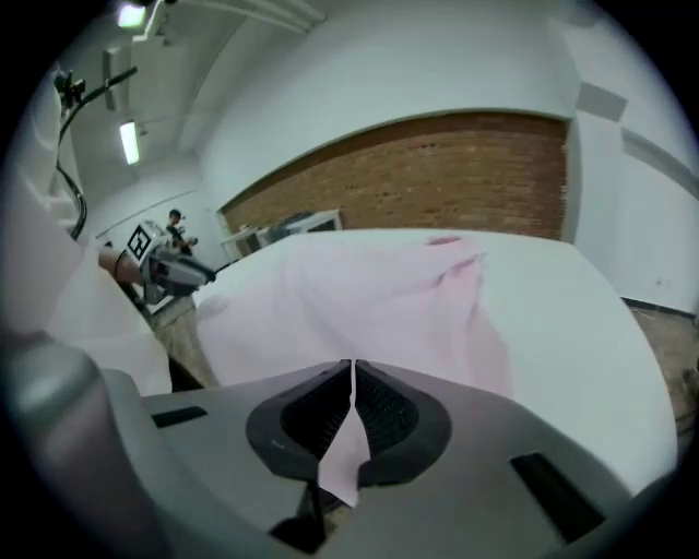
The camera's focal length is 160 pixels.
* **measured depth of the spot at pixel (331,206):** 1.78 metres.
* **estimated depth of the spot at pixel (201,235):** 3.03 metres.
* **the spot at pixel (237,265) depth estimate:** 0.66 metres.
* **camera depth of the spot at pixel (353,209):** 1.67 metres.
